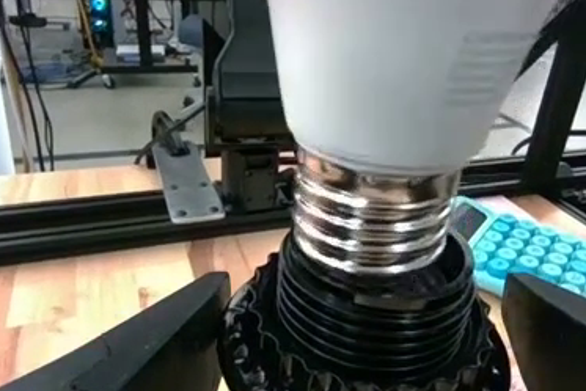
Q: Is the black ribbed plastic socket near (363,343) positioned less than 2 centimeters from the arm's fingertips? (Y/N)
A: N
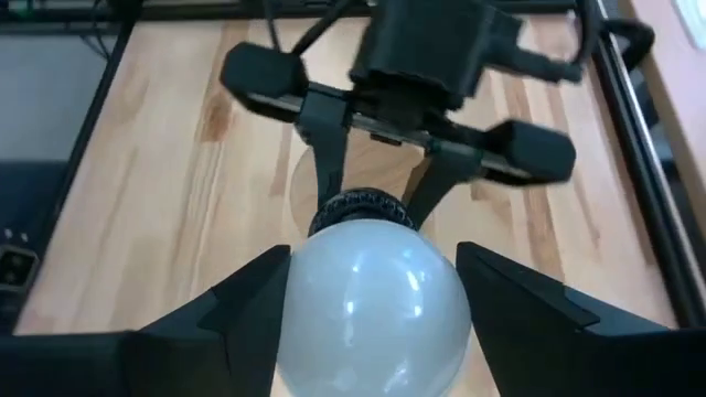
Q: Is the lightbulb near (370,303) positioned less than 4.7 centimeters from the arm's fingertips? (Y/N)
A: Y
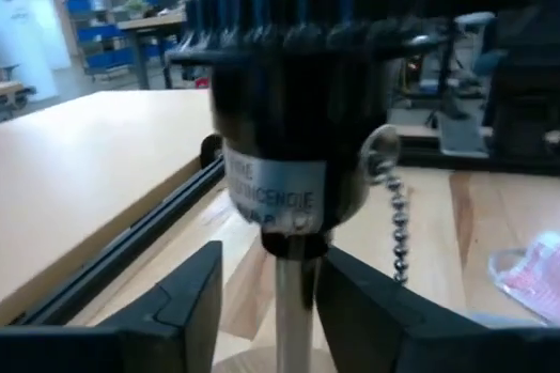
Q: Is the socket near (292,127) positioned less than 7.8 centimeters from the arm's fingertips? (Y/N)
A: Y
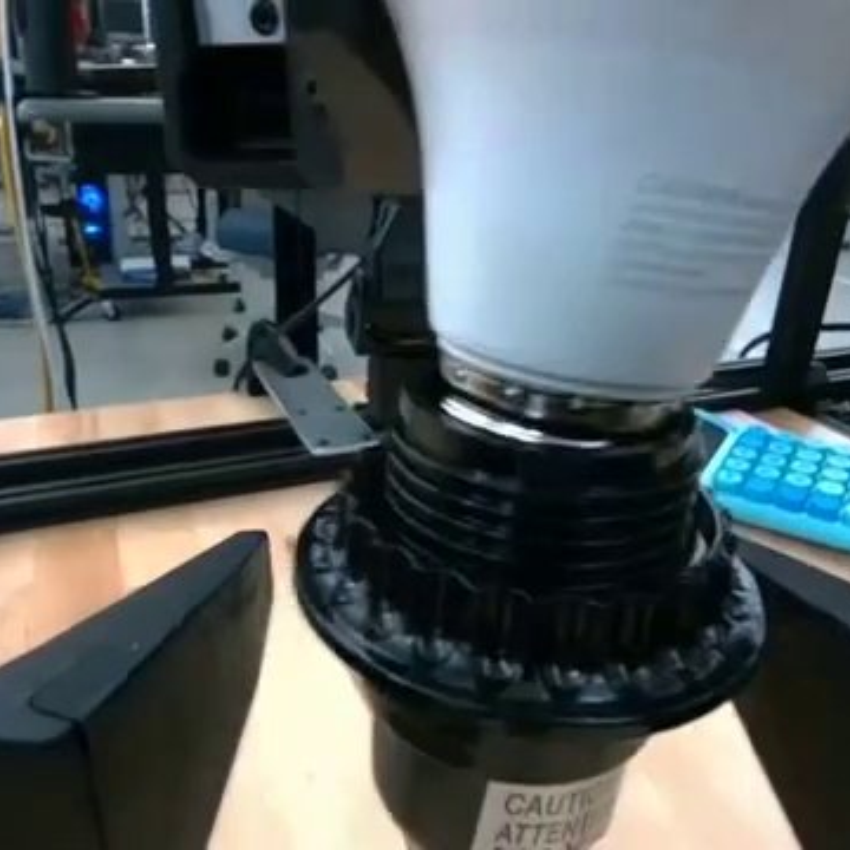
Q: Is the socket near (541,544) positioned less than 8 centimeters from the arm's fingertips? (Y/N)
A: Y
